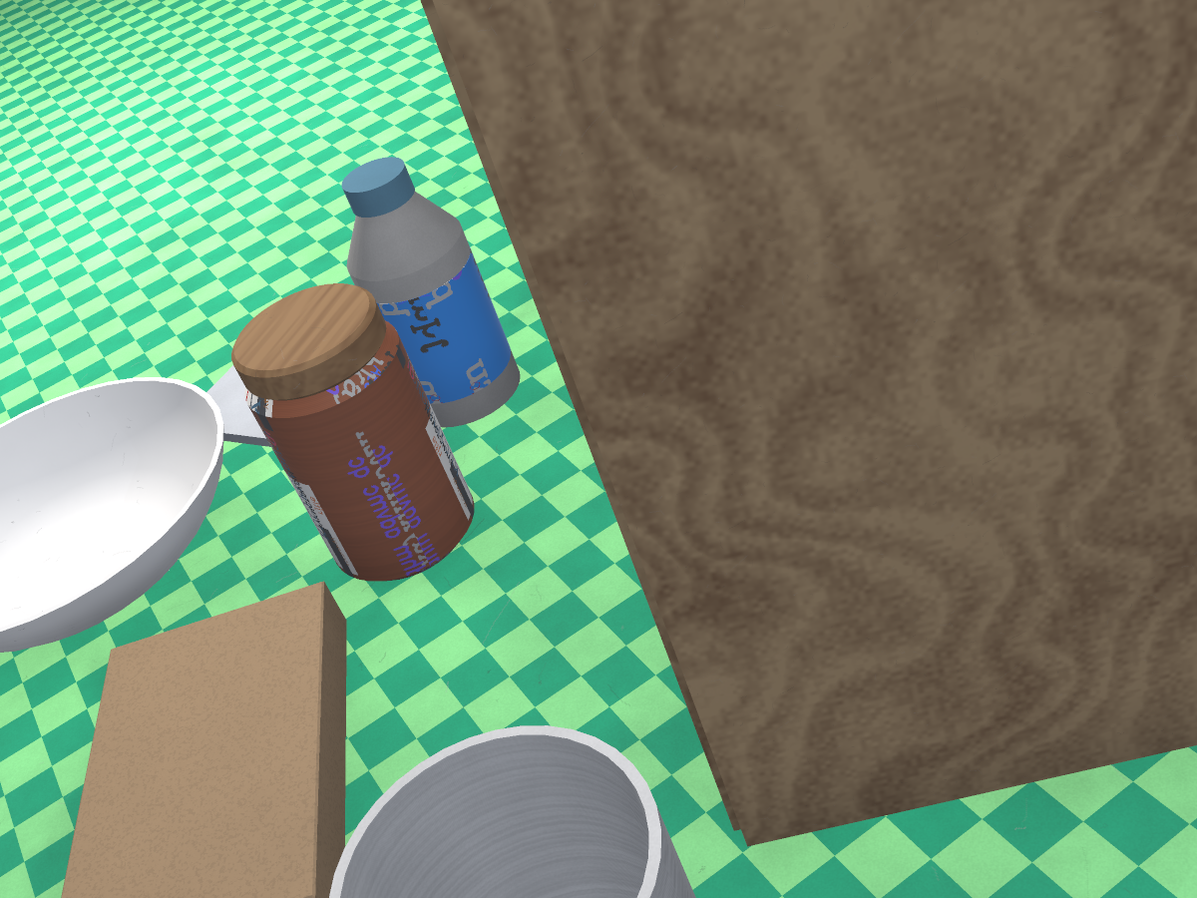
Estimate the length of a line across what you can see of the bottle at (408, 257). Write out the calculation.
Actual span: about 13.2 cm
Endpoints: (366, 162), (480, 418)
Span in the image = sqrt((480 - 366)^2 + (418 - 162)^2) = 280 px
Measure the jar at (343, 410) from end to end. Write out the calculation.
Actual span: about 12.7 cm
Endpoints: (286, 296), (423, 570)
Span in the image = sqrt((423 - 286)^2 + (570 - 296)^2) = 306 px
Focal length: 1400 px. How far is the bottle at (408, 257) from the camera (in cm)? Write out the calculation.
Distance = focal length * actual span / span in the image = 1400 * 13.2 / 280 = 66.0 cm
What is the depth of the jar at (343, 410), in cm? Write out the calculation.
Distance = focal length * actual span / span in the image = 1400 * 12.7 / 306 = 58.1 cm
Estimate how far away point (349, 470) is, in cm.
55.7
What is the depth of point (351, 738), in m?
0.538
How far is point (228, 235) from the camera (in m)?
0.924
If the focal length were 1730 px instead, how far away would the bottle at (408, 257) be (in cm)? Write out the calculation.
Distance = focal length * actual span / span in the image = 1730 * 13.2 / 280 = 81.6 cm
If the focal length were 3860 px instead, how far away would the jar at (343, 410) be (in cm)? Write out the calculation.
Distance = focal length * actual span / span in the image = 3860 * 12.7 / 306 = 160.2 cm
